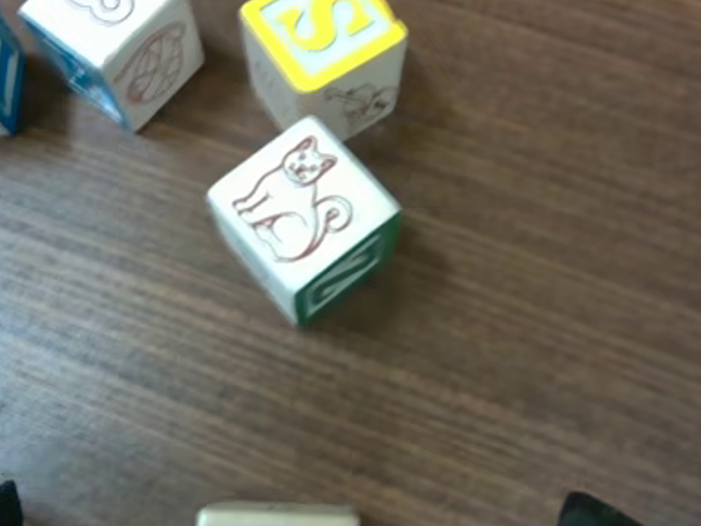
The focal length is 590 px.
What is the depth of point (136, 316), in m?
0.155
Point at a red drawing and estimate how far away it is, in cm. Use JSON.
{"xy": [291, 216], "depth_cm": 12.8}
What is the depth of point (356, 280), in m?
0.151
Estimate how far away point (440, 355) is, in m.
0.148
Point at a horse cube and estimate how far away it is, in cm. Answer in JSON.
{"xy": [114, 24], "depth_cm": 14.6}
